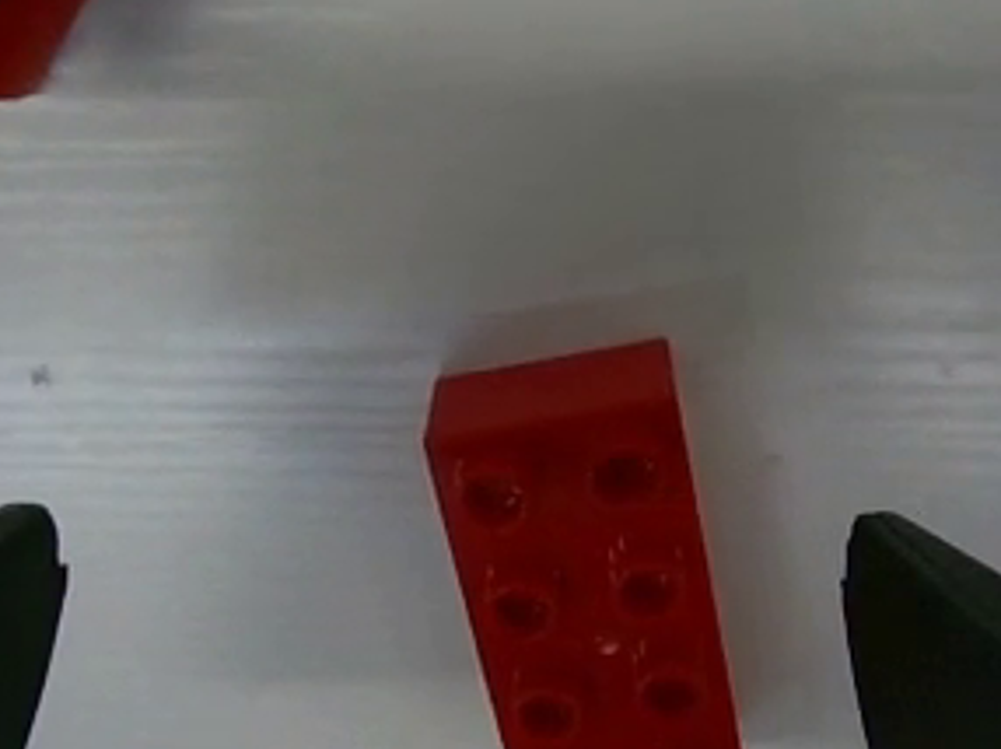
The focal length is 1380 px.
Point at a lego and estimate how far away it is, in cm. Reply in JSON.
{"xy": [558, 460], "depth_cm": 16.7}
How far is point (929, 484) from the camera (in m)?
0.187
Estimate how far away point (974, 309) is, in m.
0.177
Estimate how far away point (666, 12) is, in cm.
16.5
